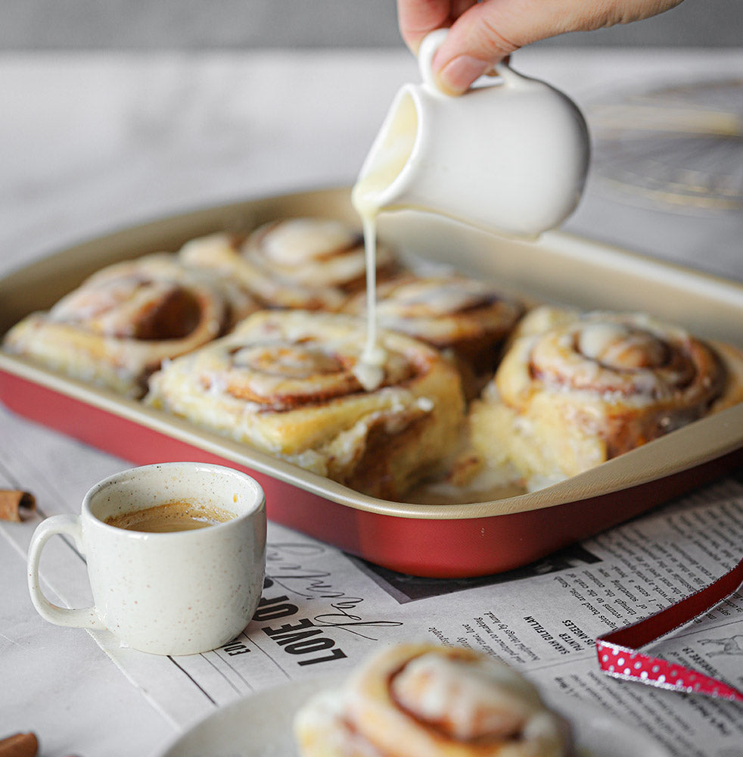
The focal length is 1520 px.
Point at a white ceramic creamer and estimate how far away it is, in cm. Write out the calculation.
Pixel: (479, 152)
Endpoints: (370, 152), (588, 154)
Apparent size = √((588 - 370)² + (154 - 152)²) = 218 px
Physical size ≈ 8.3 cm
Distance from the camera = focal length · physical size / apparent size = 1520 · 8.3 / 218 = 57.9 cm
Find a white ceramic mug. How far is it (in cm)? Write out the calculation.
Pixel: (164, 565)
Endpoints: (30, 583), (264, 542)
Apparent size = √((264 - 30)² + (583 - 542)²) = 238 px
Physical size ≈ 7.5 cm
Distance from the camera = focal length · physical size / apparent size = 1520 · 7.5 / 238 = 47.9 cm
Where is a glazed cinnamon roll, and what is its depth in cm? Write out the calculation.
Pixel: (321, 399)
Endpoints: (165, 367), (458, 426)
Apparent size = √((458 - 165)² + (426 - 367)²) = 299 px
Physical size ≈ 11.7 cm
Distance from the camera = focal length · physical size / apparent size = 1520 · 11.7 / 299 = 59.5 cm
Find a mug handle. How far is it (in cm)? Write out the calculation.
Pixel: (34, 584)
Endpoints: (48, 518), (67, 625)
Apparent size = √((67 - 48)² + (625 - 518)²) = 109 px
Physical size ≈ 3.5 cm
Distance from the camera = focal length · physical size / apparent size = 1520 · 3.5 / 109 = 48.8 cm
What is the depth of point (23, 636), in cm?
50.9
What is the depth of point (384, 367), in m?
0.606
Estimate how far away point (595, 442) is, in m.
0.578
